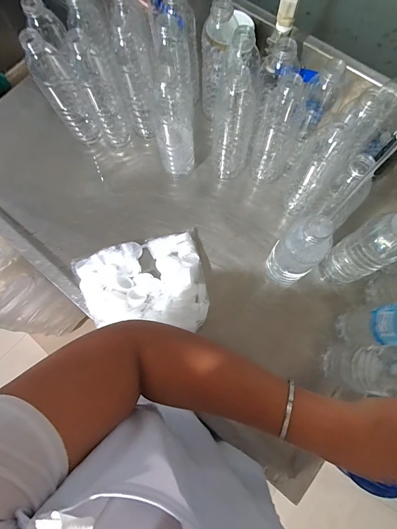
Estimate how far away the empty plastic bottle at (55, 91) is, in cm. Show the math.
Edges: (23, 29), (97, 140)
Real size ≈ 23.3 cm
Size in pixels = √((97 - 23)² + (140 - 29)²) = 133 px
Focal length ≈ 300 px
Depth = focal length × real size / size in pixels = 300 × 23.3 / 133 = 52.6 cm
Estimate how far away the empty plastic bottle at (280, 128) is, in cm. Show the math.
Edges: (296, 73), (259, 183)
Real size ≈ 18.8 cm
Size in pixels = √((296 - 259)² + (183 - 73)²) = 116 px
Depth = focal length × real size / size in pixels = 300 × 18.8 / 116 = 48.6 cm
